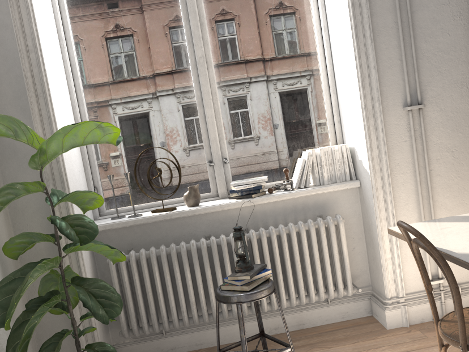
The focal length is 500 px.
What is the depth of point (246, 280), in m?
2.84
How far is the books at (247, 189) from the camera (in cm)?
335.7
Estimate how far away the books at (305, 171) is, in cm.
340.0
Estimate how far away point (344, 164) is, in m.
3.42
